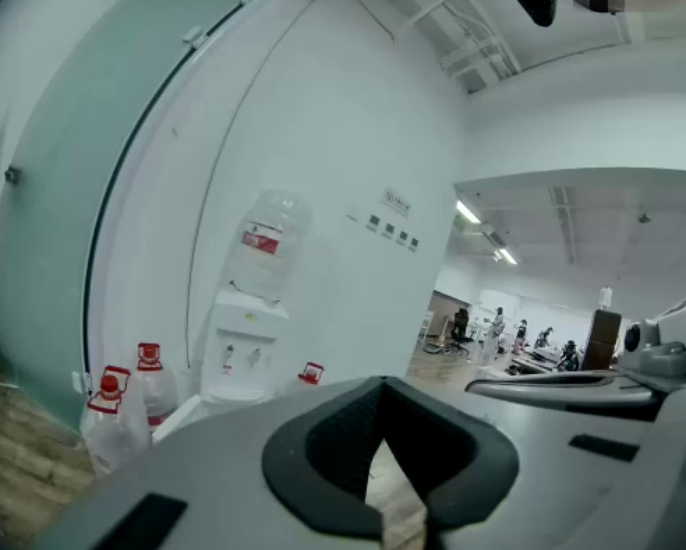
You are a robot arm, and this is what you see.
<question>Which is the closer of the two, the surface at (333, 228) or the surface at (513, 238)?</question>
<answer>The surface at (333, 228)</answer>
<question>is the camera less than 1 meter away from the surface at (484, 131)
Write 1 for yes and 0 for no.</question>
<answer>0</answer>
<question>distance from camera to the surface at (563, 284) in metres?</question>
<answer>3.49 meters</answer>
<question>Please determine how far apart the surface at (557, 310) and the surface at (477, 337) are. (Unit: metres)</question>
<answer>2.38 meters</answer>
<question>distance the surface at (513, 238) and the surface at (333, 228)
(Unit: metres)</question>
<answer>5.06 meters</answer>
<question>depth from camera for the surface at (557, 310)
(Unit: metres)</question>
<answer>3.68 meters</answer>
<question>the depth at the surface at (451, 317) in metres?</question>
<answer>4.56 meters</answer>
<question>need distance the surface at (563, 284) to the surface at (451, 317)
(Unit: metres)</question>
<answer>3.14 meters</answer>
